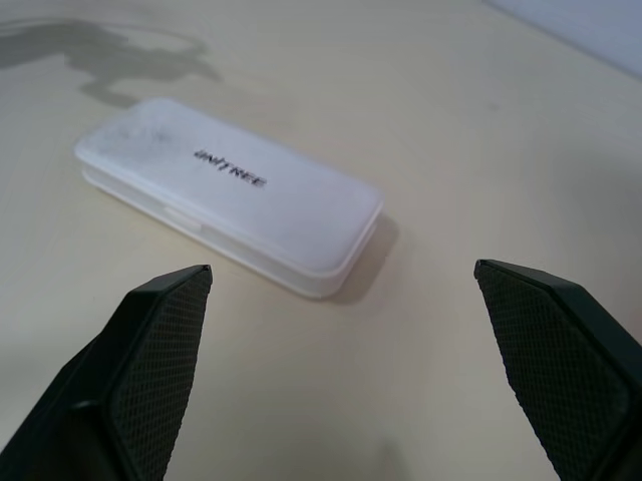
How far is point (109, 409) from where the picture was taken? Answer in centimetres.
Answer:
5.5 centimetres.
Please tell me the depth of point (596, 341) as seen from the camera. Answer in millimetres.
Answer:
62 millimetres.
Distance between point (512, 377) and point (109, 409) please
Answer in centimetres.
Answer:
7.7 centimetres.
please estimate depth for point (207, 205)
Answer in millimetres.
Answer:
199 millimetres.
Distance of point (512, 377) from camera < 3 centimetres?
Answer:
Nope.
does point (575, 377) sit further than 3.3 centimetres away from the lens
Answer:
Yep.
